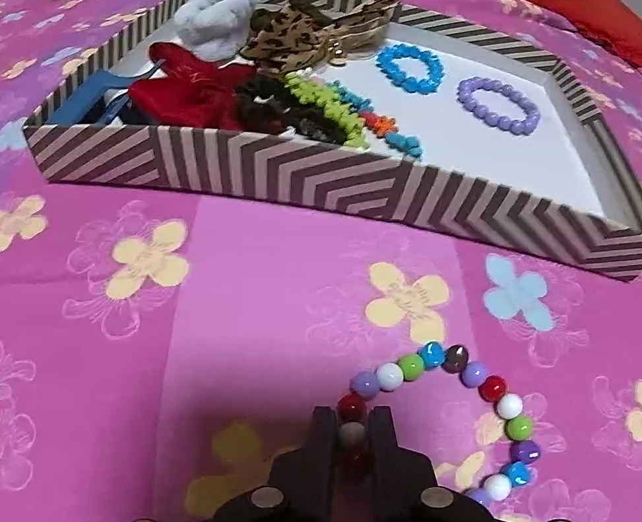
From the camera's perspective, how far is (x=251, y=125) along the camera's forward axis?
0.636ft

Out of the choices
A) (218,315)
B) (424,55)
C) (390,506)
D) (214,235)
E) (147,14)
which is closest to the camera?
(390,506)

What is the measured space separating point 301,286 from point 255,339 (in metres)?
0.028

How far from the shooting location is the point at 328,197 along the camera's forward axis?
0.172 metres

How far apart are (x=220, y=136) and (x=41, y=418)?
0.125 meters

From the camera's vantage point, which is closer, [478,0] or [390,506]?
[390,506]

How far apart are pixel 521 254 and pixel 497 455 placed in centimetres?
10.0

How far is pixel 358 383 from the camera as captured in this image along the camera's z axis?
0.131m

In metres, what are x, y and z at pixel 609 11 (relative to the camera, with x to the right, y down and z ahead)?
(0.533, -0.517, 0.529)

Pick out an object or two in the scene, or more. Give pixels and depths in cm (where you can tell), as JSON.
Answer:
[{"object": "purple bracelet", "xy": [498, 102]}, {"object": "red bow", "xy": [196, 82], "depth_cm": 19.3}, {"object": "pink bedspread", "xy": [89, 333], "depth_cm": 13.6}, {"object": "blue bracelet", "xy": [410, 66]}, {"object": "striped tray", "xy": [287, 172], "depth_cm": 16.3}, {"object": "white scrunchie", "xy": [216, 20], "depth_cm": 22.6}]

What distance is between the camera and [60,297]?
0.144 metres

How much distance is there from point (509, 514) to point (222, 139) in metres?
0.174

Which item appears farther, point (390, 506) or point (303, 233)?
point (303, 233)

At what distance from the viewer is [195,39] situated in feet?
0.760

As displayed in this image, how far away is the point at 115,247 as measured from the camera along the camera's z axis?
0.161 m

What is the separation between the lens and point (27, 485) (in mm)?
98

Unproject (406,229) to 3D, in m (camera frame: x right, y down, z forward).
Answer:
(0.038, -0.015, 0.180)

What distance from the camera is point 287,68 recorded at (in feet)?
0.759
